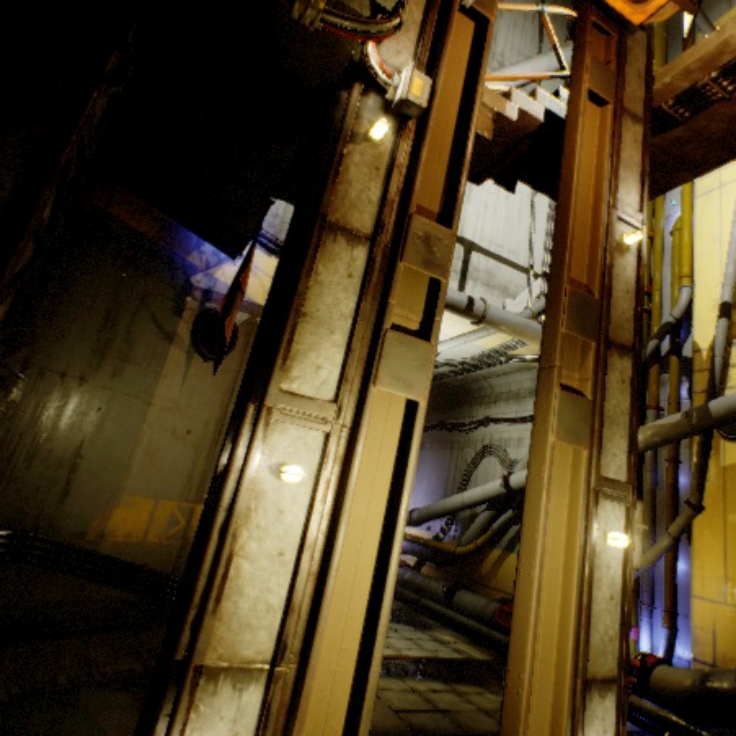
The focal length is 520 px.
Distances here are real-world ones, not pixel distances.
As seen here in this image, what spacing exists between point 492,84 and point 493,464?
1097 cm

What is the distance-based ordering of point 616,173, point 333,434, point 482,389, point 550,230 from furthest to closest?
1. point 482,389
2. point 550,230
3. point 616,173
4. point 333,434

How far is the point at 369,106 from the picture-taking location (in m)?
4.31

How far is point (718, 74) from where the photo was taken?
5.66 m

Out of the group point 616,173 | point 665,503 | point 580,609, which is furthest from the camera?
point 665,503

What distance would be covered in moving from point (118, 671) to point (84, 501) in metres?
2.18

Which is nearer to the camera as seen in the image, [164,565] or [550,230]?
[164,565]

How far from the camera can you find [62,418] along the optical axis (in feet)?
21.9

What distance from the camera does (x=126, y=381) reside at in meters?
7.29

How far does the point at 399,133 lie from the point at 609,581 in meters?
4.38

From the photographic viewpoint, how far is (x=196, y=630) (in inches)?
129

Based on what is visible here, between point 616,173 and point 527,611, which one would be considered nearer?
point 527,611

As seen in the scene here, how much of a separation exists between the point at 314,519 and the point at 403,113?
3373 millimetres

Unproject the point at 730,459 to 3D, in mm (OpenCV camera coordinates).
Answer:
(7099, 1779, 9660)

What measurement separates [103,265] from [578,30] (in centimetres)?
656

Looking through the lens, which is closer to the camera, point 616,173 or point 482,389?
point 616,173

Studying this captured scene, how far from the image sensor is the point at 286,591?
3536 millimetres

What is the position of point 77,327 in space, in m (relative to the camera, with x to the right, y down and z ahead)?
(-3.46, -0.53, 6.71)

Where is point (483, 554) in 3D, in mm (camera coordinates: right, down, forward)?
(3544, 5515, 15832)

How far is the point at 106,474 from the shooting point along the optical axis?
7.17 m

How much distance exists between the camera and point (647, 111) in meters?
5.87

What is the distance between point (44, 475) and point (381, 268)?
491 centimetres

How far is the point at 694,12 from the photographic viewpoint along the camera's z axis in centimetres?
519
